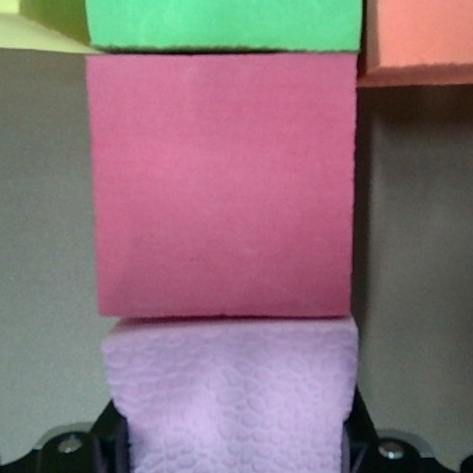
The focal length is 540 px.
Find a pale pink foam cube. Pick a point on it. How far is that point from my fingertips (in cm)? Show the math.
Where the fingertips would meet: pixel (241, 416), depth ≈ 16.4 cm
Pale pink foam cube: pixel (235, 407), depth ≈ 12.3 cm
Forward = object depth - fingertip depth = 12.3 - 16.4 = -4.1 cm
Right of the fingertips ≈ 0.1 cm
Down from the fingertips ≈ -1.8 cm
Total distance = sqrt(forward^2 + right^2 + down^2) = sqrt((-4.1)^2 + 0.1^2 + (-1.8)^2) = 4.5 cm
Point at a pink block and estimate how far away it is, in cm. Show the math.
Location: (223, 150)
Opposite edges: (221, 55), (223, 314)
Span in the image = sqrt((223 - 221)^2 + (314 - 55)^2) = 259 px
Physical span ≈ 5.7 cm
Depth = focal length * physical span / span in the image = 540 * 5.7 / 259 = 11.9 cm
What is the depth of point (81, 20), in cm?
14.6
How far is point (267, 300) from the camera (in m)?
0.12
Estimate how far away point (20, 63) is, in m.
0.18
